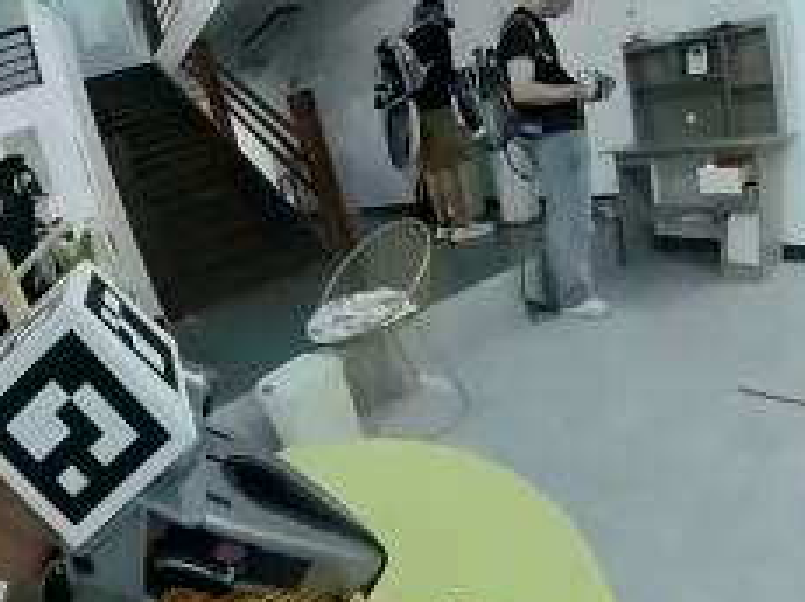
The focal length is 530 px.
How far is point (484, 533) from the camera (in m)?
0.452
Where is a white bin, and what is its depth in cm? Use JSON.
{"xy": [306, 400], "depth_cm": 171.9}
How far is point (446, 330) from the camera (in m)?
2.511
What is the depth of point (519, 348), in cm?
247.3
